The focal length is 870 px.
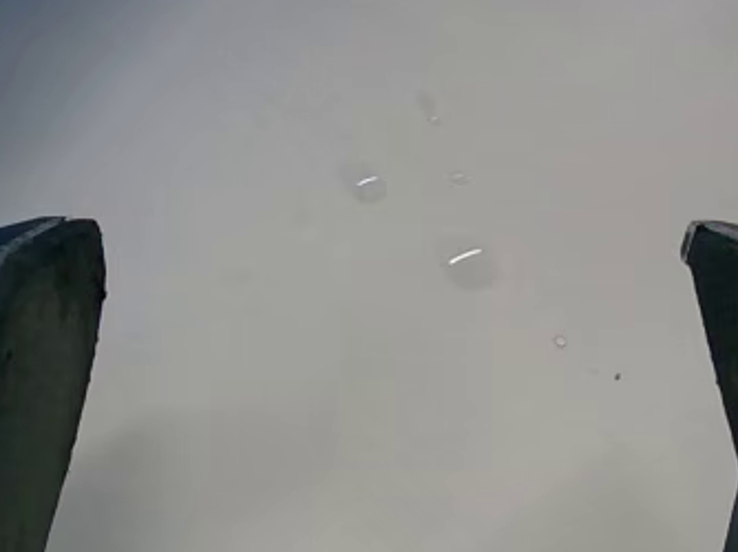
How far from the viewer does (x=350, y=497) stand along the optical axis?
0.419 feet

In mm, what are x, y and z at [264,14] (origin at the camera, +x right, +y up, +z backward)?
(-23, 56, -186)

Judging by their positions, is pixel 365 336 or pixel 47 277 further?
pixel 365 336

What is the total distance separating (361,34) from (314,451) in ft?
0.31

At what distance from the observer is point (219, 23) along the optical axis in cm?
18.3

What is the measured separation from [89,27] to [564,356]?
0.12 meters

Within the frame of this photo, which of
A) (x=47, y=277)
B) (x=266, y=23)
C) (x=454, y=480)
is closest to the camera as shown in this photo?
(x=47, y=277)

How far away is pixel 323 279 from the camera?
0.498 ft

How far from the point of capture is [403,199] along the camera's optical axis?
0.17 metres

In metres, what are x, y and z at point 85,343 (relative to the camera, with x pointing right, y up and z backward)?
(-0.030, -0.007, -0.092)

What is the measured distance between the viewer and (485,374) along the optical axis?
0.477 ft

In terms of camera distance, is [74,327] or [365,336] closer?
[74,327]

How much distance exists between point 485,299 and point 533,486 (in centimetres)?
3.5

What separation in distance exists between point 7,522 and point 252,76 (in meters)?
0.12

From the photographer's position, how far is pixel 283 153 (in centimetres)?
16.6

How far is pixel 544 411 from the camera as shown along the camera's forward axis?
142 mm

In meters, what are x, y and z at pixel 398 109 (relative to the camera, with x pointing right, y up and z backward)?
(0.006, 0.034, -0.176)

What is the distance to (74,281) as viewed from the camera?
0.288 feet

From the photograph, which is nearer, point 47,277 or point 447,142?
point 47,277

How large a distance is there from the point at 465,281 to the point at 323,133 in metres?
0.04

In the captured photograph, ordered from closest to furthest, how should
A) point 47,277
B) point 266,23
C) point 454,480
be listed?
point 47,277 < point 454,480 < point 266,23

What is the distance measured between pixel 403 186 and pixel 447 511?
0.06m

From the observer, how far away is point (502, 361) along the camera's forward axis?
0.15 metres
